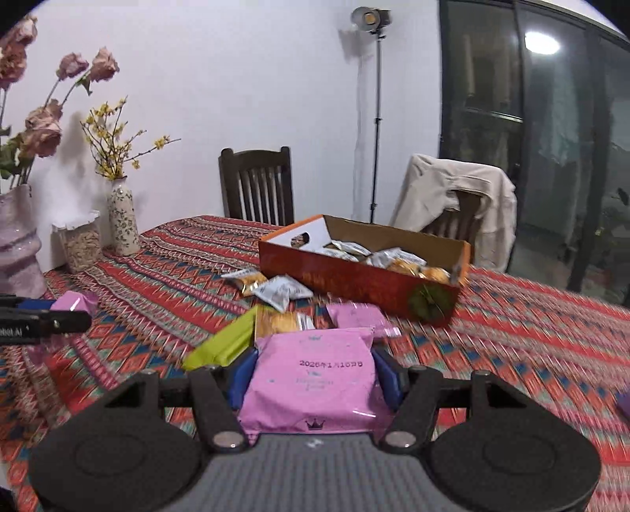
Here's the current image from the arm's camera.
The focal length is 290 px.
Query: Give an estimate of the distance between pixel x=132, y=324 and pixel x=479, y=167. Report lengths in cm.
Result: About 128.6cm apart.
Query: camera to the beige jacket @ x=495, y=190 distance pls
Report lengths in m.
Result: Maybe 0.994m.
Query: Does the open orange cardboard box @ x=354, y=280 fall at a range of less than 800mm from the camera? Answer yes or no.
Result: Yes
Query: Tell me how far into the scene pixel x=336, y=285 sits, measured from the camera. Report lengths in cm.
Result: Maybe 43.7cm.
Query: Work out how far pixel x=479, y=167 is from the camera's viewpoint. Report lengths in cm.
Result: Roughly 102.7cm.
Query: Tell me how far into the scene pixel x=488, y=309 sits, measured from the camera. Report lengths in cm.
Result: Maybe 42.5cm.
